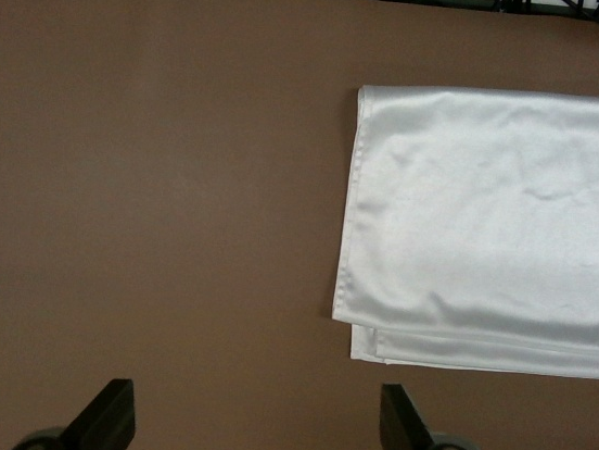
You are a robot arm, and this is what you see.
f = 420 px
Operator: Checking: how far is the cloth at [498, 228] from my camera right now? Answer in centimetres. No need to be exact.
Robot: 55
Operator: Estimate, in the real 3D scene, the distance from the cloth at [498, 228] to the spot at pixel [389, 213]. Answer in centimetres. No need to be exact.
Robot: 14
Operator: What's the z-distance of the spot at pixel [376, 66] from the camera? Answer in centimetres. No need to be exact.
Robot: 56
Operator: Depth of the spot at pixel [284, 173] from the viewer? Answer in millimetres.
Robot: 560
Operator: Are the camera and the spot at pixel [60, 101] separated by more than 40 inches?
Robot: nope
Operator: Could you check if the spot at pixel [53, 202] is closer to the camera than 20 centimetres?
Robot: nope
